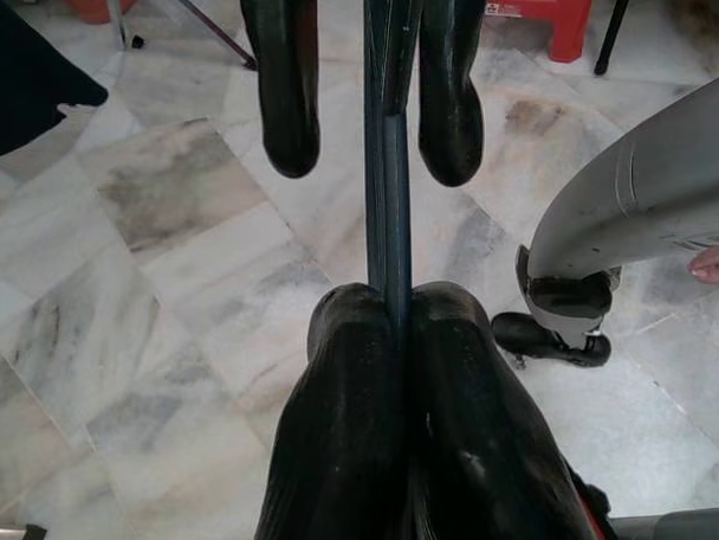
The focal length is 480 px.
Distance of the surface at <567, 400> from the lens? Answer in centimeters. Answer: Depth: 80.6 cm.
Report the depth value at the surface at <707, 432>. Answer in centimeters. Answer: I'd estimate 75.7 cm.
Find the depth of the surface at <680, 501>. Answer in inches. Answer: Looks like 28.6 in.
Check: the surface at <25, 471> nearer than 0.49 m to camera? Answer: no
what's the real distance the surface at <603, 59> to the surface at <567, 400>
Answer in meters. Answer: They're about 0.702 m apart.
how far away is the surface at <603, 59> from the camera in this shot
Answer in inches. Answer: Around 39.5 in.
